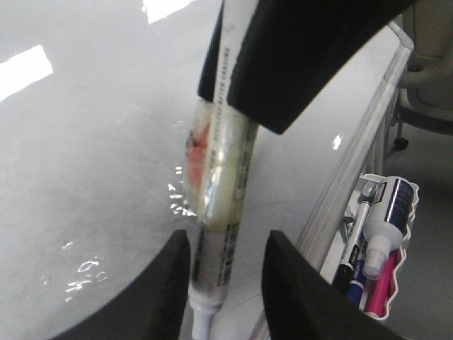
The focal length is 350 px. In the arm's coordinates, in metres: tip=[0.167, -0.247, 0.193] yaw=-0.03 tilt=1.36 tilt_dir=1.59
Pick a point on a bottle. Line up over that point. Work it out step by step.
Bottle: pixel (389, 213)
Spot straight below the gripper: (225, 255)
Offset right in the picture ≈ 0.152 m
Offset up in the picture ≈ 0.226 m
Picture right, in the arm's axes = (cos(yaw), sin(yaw)) = (cos(-0.03), sin(-0.03)) = (1.000, -0.030)
Picture up, in the arm's axes = (-sin(yaw), cos(yaw)) = (0.030, 1.000)
Move = offset right × picture right + offset up × picture up = 0.152 × (1.000, -0.030) + 0.226 × (0.030, 1.000) = (0.159, 0.221) m
New position = tip + move = (0.167, -0.247) + (0.159, 0.221) = (0.326, -0.026) m
Length of the move = √(0.159² + 0.221²) = 0.272 m
Already lined up (within 0.02 m)? 0.272 ≥ 0.02, so no
